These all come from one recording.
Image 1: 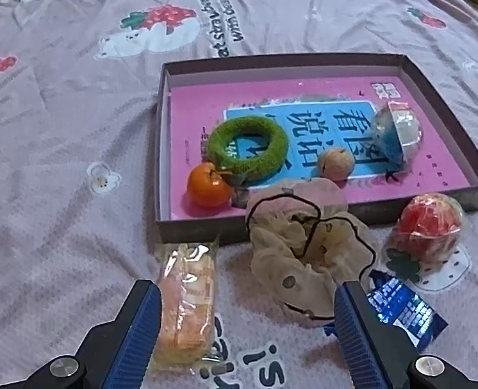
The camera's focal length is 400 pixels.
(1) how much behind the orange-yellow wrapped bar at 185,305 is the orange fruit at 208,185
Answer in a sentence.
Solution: It's 62 mm farther away.
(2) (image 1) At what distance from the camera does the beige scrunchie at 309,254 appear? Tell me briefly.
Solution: About 277 mm.
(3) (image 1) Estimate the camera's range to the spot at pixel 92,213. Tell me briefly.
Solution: Around 318 mm.
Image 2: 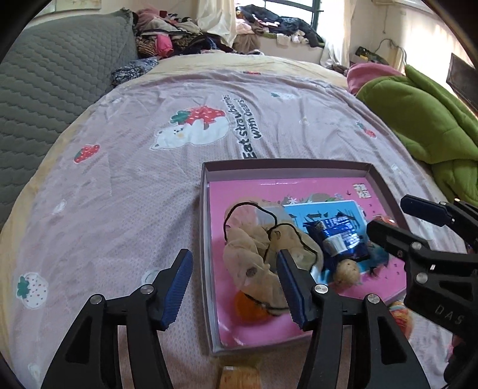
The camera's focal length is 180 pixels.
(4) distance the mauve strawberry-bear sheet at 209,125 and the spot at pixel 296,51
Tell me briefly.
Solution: Straight line: 2611 mm.
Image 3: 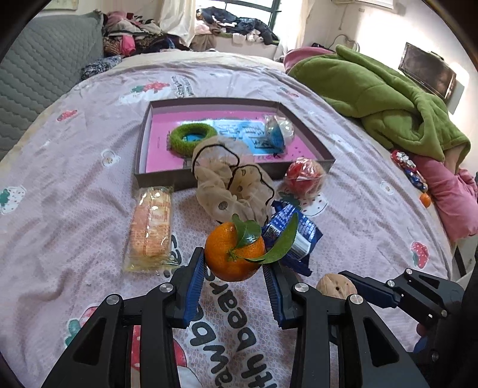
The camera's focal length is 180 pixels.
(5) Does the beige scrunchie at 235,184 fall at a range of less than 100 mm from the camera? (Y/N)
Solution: N.
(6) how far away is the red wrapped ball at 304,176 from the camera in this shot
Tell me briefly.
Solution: 201 mm.
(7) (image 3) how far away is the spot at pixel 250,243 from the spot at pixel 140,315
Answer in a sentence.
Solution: They're about 69 mm apart.
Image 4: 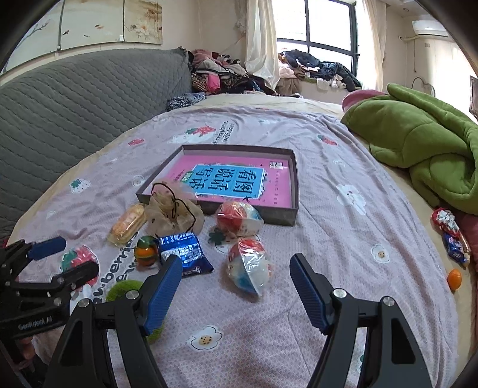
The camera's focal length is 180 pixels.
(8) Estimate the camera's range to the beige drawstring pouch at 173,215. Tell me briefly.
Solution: Estimated at 278 mm.
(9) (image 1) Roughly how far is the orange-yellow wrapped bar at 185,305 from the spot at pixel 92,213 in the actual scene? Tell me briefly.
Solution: roughly 124 mm
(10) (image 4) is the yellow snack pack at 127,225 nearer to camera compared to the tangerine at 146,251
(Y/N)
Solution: N.
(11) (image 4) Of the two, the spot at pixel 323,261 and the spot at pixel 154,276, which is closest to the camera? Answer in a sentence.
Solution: The nearer one is the spot at pixel 154,276.
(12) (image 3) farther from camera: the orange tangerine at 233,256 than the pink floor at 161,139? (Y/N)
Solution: N.
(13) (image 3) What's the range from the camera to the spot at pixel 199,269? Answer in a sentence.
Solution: It's roughly 96 mm from the lens.
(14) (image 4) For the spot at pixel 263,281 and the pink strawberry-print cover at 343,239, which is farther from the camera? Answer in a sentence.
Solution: The pink strawberry-print cover at 343,239 lies farther out.
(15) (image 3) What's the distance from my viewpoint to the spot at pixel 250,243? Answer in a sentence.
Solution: The spot at pixel 250,243 sits about 100 mm away.
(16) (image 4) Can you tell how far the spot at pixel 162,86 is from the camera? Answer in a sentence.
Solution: The depth is 1076 mm.
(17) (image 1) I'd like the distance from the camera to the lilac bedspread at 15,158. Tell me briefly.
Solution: Estimated at 362 mm.
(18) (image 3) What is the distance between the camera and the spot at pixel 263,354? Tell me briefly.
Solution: 106 mm.
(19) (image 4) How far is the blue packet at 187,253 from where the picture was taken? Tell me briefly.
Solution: About 215 mm from the camera.
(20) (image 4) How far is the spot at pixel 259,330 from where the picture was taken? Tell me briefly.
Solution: Estimated at 160 mm.
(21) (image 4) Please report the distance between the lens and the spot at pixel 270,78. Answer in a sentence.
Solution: The spot at pixel 270,78 sits about 1883 mm away.
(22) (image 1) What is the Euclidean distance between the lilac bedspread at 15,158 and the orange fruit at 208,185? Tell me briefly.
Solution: 216 mm
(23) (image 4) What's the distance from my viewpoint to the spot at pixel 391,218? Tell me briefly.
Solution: 261 mm or so.
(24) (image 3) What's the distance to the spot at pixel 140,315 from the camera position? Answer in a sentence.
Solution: I'd estimate 57 mm.
